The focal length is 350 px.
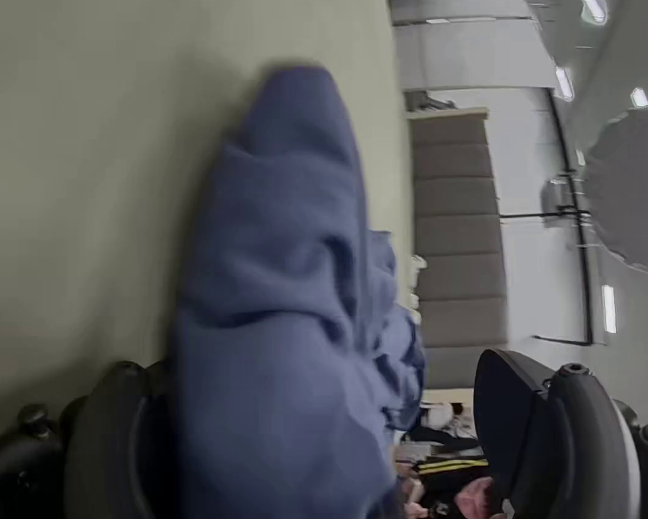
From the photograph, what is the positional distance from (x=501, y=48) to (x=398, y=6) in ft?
4.30

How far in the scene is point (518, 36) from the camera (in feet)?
8.46

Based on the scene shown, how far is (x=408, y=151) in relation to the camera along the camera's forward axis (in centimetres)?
125.8

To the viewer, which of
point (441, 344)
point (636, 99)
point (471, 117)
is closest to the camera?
point (441, 344)

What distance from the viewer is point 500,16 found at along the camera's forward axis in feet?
8.83

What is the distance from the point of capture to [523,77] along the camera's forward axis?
2.46 m

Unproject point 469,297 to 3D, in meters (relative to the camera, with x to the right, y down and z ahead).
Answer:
(0.506, 0.145, 1.161)

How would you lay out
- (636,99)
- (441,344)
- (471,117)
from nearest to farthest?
(441,344)
(471,117)
(636,99)

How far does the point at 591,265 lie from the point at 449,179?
680.8cm

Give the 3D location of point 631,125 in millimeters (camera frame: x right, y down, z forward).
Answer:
(1489, -583, 1153)

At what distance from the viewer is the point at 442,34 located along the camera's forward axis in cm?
283.5

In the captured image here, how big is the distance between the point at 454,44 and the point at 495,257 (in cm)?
268.2

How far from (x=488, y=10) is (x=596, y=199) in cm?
277.4

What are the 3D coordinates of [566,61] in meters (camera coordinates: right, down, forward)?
(6.491, -5.064, 6.728)

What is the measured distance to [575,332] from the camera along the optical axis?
5773mm

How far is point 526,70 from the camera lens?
2471 millimetres

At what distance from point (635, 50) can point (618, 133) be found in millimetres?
6568

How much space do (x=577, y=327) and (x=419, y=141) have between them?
6682 millimetres

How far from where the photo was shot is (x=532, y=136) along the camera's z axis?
6284 mm

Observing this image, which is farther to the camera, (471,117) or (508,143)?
(508,143)

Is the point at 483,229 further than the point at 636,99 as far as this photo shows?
No

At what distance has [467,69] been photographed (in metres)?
2.65

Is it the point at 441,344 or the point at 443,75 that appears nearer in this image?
the point at 441,344
